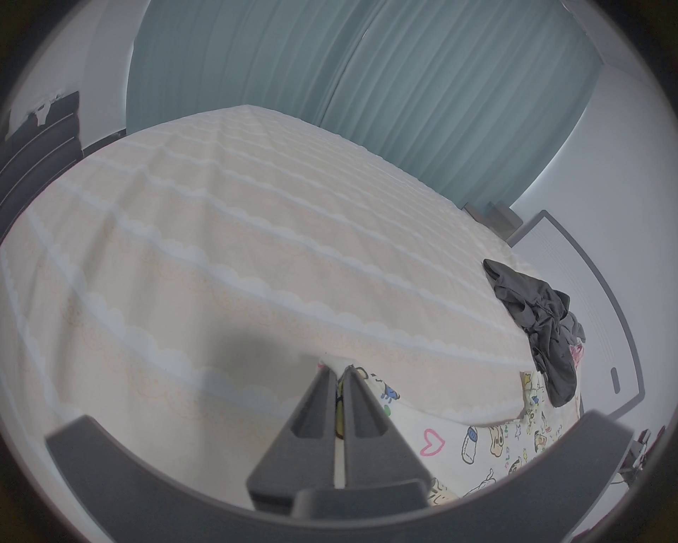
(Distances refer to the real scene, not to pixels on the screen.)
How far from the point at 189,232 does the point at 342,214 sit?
20.2 centimetres

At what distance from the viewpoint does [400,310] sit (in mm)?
196

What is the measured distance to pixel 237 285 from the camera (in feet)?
0.440

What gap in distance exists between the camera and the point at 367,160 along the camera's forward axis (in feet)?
2.034

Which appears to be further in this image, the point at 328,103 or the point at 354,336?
the point at 328,103

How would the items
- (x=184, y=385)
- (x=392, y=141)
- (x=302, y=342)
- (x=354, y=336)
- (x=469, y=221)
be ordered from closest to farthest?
(x=184, y=385) → (x=302, y=342) → (x=354, y=336) → (x=469, y=221) → (x=392, y=141)

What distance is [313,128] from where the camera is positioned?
0.662m

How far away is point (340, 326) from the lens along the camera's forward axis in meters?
0.152

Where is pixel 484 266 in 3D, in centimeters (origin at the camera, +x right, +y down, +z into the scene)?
(44.0, -1.4, 46.3)

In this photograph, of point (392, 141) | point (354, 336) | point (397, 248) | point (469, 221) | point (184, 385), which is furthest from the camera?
point (392, 141)

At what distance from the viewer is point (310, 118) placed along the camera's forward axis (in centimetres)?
88.9

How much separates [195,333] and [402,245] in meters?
0.291

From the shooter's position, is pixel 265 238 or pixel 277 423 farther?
pixel 265 238

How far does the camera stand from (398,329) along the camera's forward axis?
17.7 centimetres

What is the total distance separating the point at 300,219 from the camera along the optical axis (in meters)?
0.221

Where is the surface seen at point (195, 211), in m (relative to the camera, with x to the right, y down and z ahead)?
(-0.147, -0.061, 0.155)

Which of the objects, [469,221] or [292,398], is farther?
[469,221]

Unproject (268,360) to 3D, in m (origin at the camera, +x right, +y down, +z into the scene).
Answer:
(-0.047, 0.059, 0.111)

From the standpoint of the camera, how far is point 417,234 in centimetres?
36.0

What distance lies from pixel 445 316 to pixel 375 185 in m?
0.364

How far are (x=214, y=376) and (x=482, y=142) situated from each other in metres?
1.628

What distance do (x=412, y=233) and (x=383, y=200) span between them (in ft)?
0.351

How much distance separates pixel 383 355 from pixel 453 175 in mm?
1462
